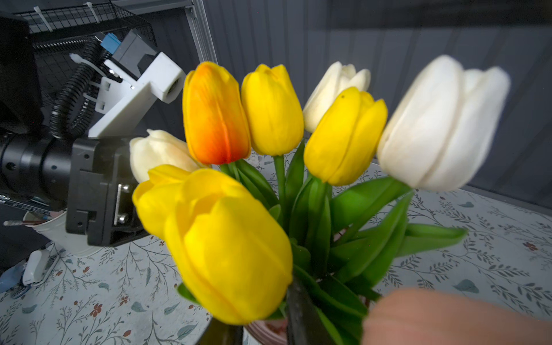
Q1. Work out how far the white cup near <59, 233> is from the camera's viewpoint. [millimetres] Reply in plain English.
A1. It's 365 mm away.

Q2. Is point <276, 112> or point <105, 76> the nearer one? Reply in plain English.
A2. It's point <276, 112>.

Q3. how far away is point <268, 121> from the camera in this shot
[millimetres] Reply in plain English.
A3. Close to 104 mm.

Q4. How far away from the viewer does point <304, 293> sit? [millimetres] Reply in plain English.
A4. That's 73 mm.

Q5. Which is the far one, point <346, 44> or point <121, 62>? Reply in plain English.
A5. That would be point <346, 44>.

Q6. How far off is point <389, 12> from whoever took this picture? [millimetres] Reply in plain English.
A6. 361 mm.

